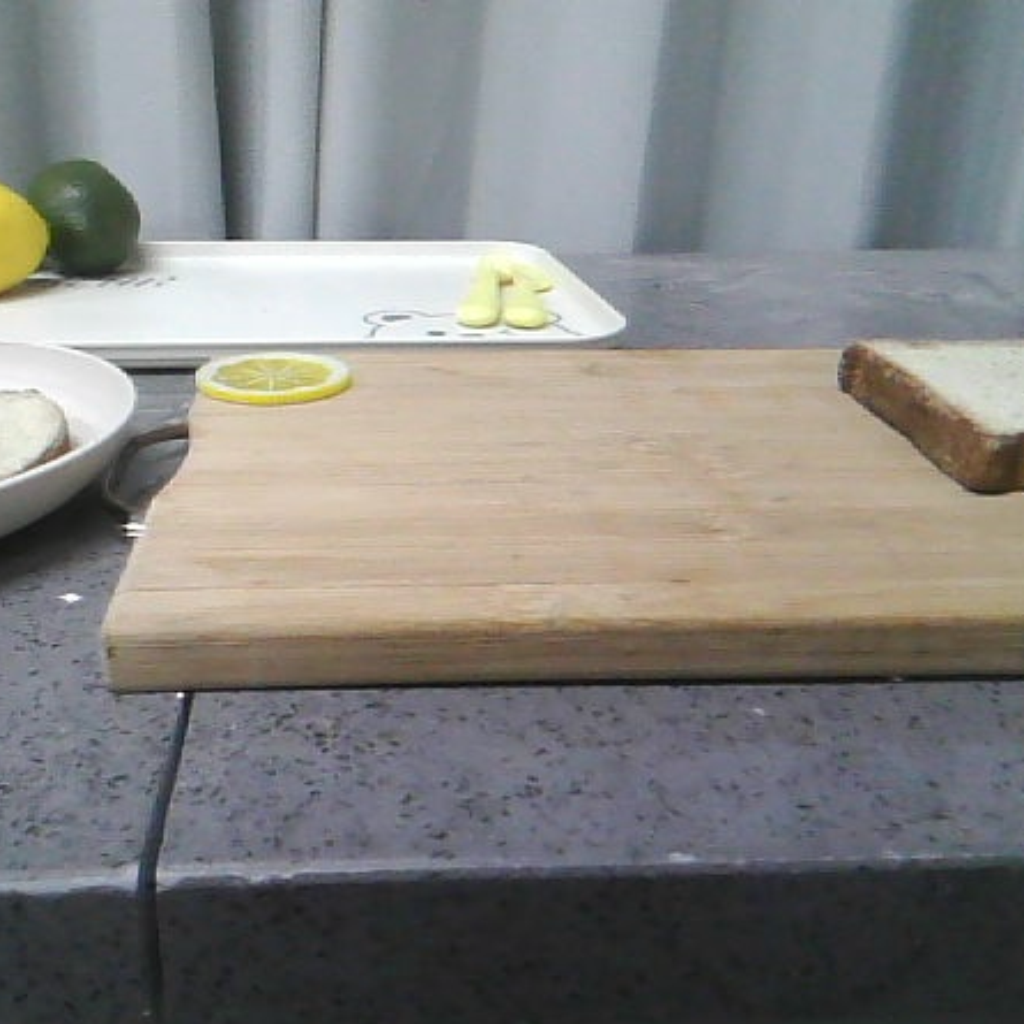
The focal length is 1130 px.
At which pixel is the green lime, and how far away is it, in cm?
(90, 210), 65.6 cm
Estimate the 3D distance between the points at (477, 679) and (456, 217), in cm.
65.1
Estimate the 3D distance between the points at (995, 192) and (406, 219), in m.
0.417
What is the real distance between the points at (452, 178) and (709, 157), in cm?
19.9
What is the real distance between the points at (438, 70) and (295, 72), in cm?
11.0
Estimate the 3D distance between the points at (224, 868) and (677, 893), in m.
0.084
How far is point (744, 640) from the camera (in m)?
0.259
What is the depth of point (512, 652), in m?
0.257
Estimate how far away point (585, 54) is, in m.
0.774
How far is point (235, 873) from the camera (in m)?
0.206
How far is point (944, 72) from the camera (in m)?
0.851
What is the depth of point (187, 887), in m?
0.206
